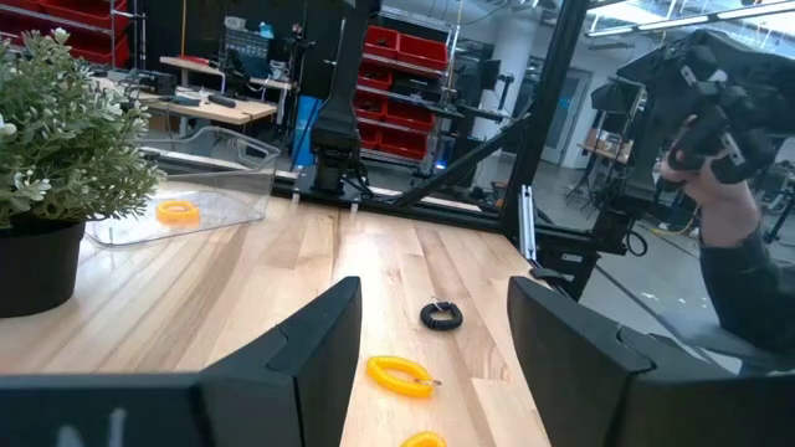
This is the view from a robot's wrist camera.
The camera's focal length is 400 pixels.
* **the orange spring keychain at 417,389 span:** 0.06 meters.
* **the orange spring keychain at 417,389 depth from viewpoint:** 0.35 meters.
